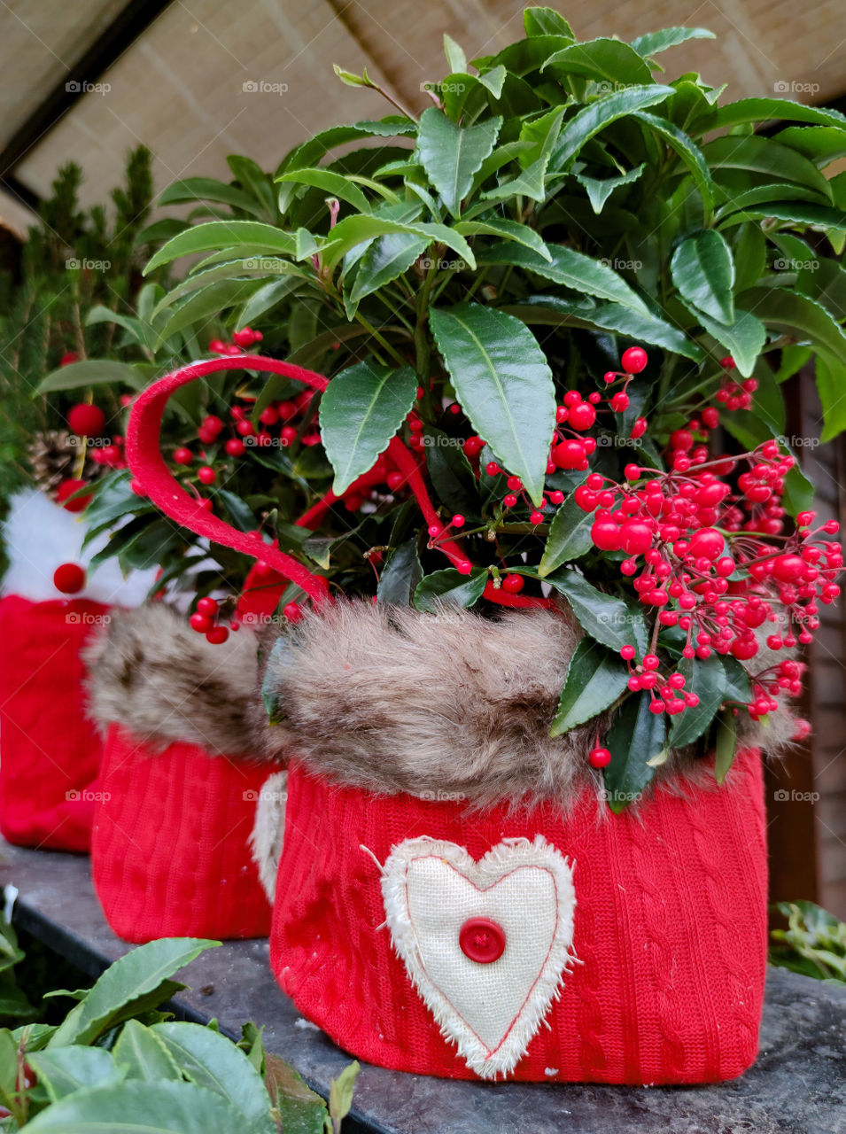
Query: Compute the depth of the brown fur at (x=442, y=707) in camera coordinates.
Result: 14 inches
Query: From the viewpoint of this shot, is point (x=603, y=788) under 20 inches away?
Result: yes
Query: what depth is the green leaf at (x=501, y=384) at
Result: 13 inches
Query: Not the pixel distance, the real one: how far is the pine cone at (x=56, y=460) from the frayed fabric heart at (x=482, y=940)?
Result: 17 inches
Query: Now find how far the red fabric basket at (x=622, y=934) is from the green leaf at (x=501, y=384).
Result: 8 inches
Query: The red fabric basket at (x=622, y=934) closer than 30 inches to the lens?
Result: yes
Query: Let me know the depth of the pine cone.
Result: 25 inches
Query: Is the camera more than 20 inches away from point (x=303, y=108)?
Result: yes
